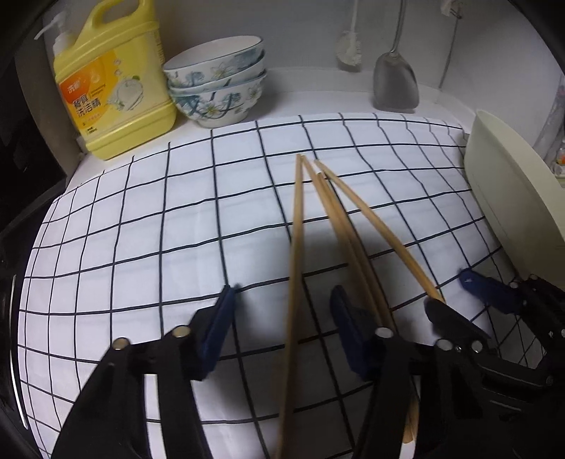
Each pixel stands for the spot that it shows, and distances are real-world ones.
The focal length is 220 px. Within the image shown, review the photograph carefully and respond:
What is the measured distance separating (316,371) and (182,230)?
0.131 metres

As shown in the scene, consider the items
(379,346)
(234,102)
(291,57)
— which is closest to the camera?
(379,346)

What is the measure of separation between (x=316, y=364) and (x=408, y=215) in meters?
0.135

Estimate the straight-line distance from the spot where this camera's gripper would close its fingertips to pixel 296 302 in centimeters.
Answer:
1.2

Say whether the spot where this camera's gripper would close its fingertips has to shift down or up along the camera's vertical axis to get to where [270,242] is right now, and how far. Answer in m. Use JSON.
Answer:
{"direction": "up", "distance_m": 0.030}

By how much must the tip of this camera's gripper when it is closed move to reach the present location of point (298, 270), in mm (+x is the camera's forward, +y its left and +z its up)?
(3, -10, 13)

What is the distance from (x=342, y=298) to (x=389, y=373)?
0.050 m

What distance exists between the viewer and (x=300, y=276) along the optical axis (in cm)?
13.1

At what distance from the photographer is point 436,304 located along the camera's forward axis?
0.346ft

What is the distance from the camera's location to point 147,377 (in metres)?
0.093

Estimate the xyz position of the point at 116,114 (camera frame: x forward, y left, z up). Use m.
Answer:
(0.167, 0.195, 0.143)

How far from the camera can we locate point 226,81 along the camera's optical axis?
0.167 metres

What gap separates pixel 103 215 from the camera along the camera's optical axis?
155 mm

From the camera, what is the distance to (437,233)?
14.9 centimetres

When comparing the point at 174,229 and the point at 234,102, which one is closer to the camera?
the point at 174,229

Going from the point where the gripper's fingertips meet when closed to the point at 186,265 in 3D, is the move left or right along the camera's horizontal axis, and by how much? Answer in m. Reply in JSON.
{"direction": "left", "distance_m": 0.064}

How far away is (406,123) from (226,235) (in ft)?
0.842

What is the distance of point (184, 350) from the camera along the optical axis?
2.59 inches

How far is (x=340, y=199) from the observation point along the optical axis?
0.543ft

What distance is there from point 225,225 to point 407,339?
14.5 centimetres

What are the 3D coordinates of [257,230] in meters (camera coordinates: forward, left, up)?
(0.149, 0.017, 0.004)

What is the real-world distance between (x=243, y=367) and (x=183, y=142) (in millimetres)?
208

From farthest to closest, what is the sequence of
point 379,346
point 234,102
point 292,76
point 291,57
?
1. point 292,76
2. point 291,57
3. point 234,102
4. point 379,346

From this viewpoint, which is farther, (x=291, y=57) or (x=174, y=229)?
(x=291, y=57)

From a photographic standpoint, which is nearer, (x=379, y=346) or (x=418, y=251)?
(x=379, y=346)

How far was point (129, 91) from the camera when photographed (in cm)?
15.5

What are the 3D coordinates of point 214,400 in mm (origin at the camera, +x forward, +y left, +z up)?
(90, 38, -90)
